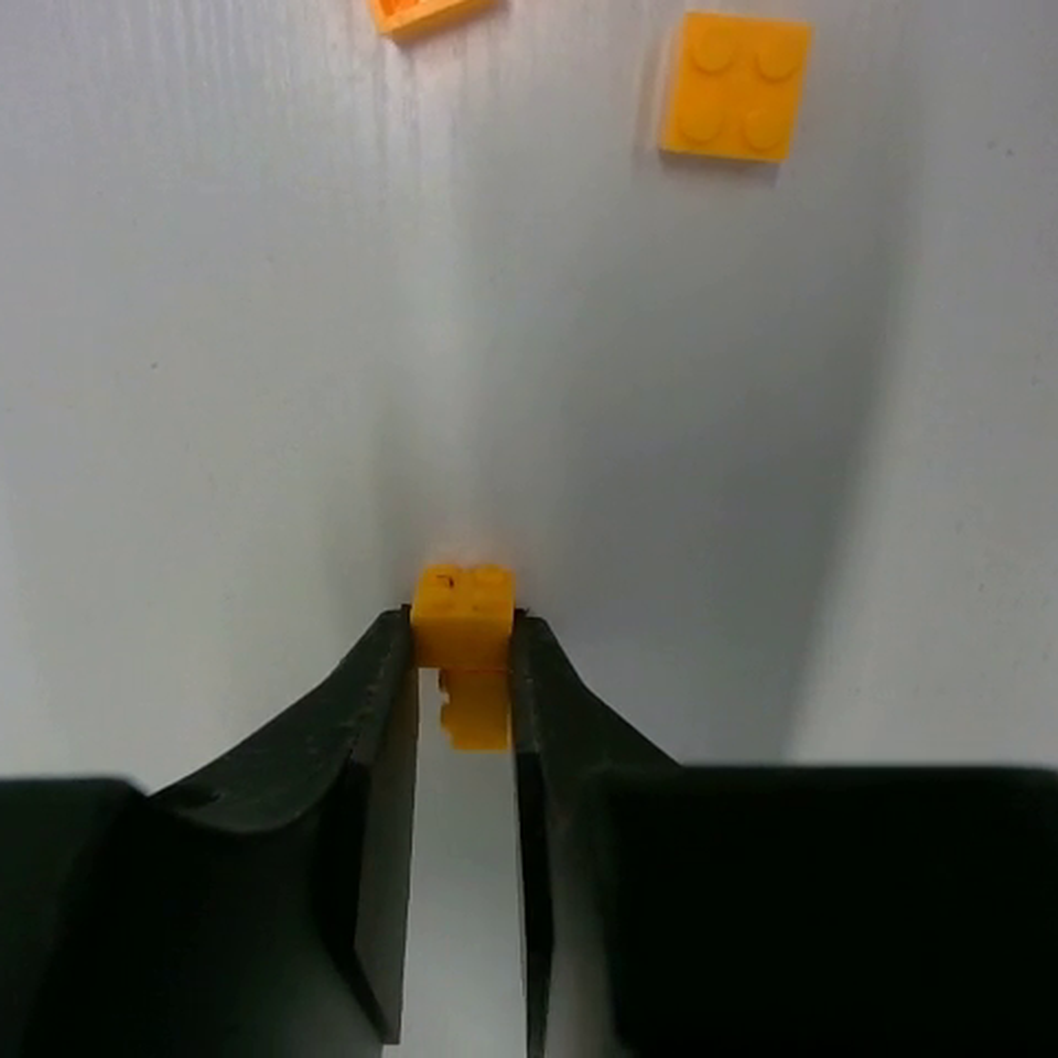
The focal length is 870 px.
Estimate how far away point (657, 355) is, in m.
0.130
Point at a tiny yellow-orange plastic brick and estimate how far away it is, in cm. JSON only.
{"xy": [735, 78], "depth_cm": 10.7}
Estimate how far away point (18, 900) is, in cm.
3.1
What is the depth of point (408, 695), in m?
0.107
